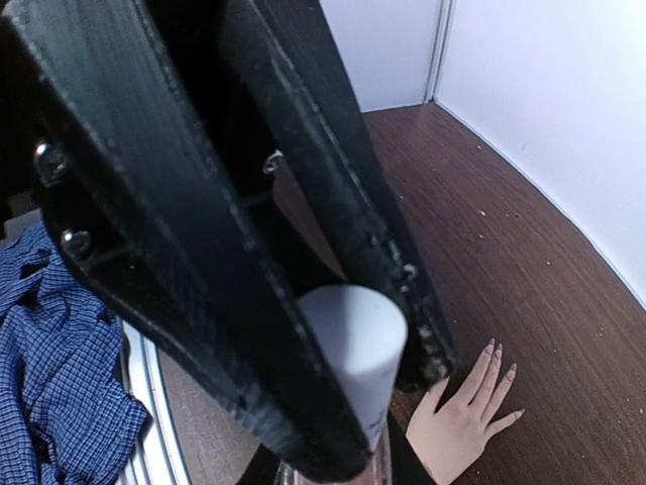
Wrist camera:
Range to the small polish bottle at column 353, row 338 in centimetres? About 4.2 centimetres.
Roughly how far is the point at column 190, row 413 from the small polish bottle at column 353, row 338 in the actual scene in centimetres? About 36.1 centimetres.
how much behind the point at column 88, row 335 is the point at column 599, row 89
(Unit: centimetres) About 7.6 centimetres.
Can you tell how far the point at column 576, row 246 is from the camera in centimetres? About 49.9 centimetres.
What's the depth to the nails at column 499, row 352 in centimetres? About 34.8 centimetres.
